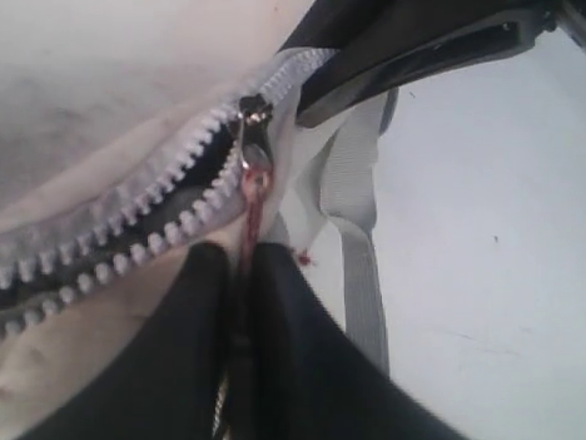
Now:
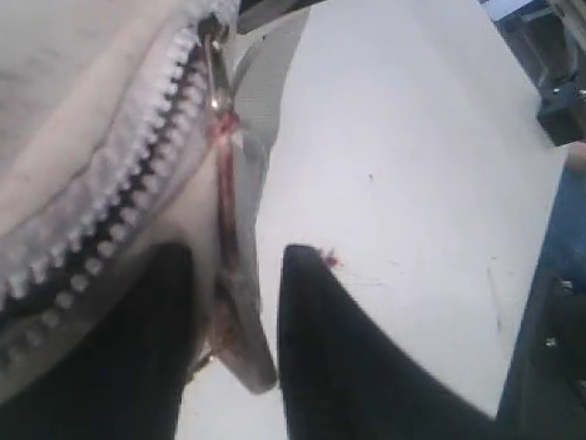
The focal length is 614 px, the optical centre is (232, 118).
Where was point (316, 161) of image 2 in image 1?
[431, 225]
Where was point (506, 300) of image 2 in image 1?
out of view
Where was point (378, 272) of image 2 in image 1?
[509, 342]
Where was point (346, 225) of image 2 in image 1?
[468, 291]
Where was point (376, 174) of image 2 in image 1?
[501, 239]
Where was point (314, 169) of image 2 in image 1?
[430, 234]
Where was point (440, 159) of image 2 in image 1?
[578, 222]
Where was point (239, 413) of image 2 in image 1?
out of view
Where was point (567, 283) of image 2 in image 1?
out of view
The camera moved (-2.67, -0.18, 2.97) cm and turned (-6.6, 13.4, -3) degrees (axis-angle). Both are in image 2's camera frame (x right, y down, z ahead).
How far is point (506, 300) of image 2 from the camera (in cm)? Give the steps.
In image 1: out of view, so can't triangulate
Depth by eye ~ 50.8 cm
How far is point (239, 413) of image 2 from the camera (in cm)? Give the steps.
In image 1: out of view, so can't triangulate
Depth by eye ~ 31.9 cm
